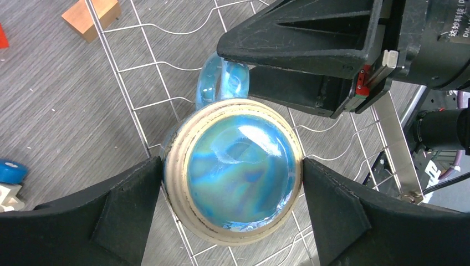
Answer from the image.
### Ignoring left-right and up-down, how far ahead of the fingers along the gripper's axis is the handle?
1.6 inches

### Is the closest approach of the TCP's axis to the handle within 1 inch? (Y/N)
N

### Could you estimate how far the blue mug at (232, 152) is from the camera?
5.0 inches

